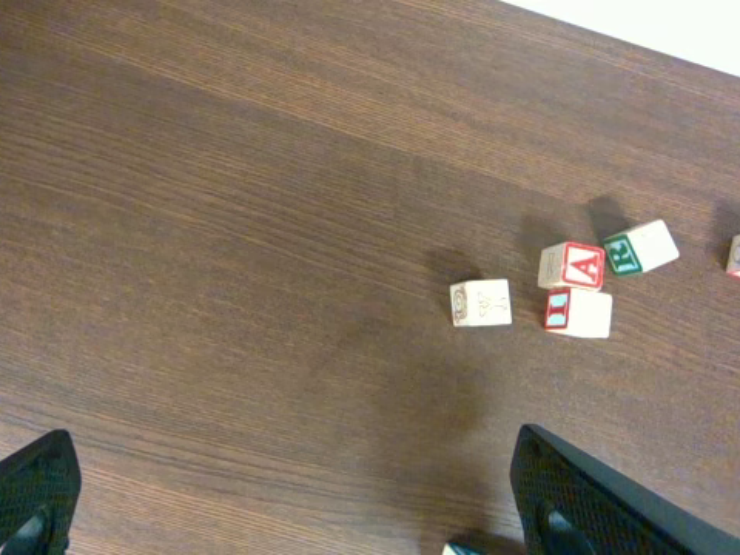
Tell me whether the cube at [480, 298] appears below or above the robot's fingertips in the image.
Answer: above
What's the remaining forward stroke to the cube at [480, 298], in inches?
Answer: 9.0 inches
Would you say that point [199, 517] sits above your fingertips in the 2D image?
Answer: no
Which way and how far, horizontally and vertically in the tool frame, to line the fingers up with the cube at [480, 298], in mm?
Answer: right: 124 millimetres / down: 90 millimetres
